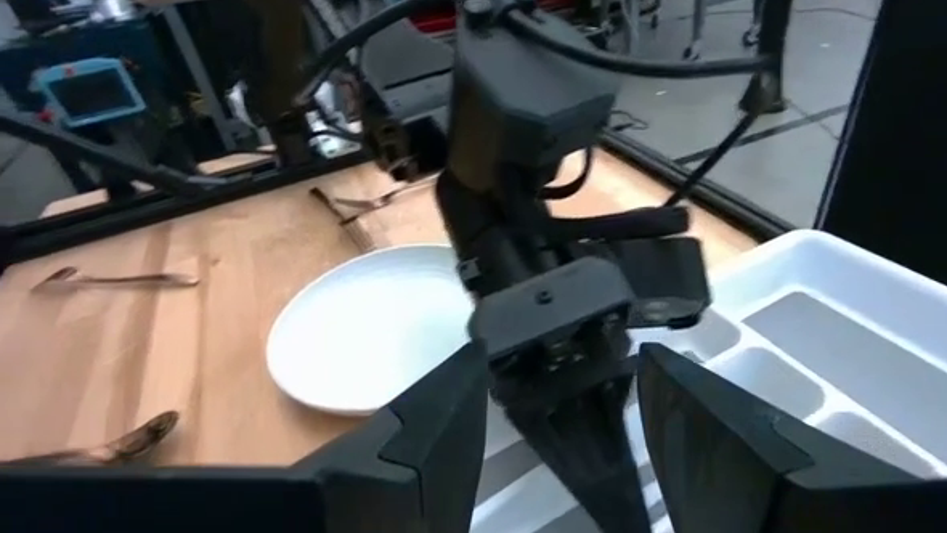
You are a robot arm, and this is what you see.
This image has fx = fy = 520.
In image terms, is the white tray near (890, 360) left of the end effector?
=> no
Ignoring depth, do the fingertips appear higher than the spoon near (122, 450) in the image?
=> Yes.
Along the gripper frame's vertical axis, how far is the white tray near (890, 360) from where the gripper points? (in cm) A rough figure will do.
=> It's 13 centimeters down in the gripper's frame.
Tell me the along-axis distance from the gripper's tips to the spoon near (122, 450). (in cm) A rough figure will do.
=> Around 19 centimeters forward.
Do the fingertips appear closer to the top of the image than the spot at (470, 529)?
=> Yes.
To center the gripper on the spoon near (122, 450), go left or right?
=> My answer: left.
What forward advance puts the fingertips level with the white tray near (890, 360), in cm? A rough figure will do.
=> Roughly 21 centimeters ahead of the tips.
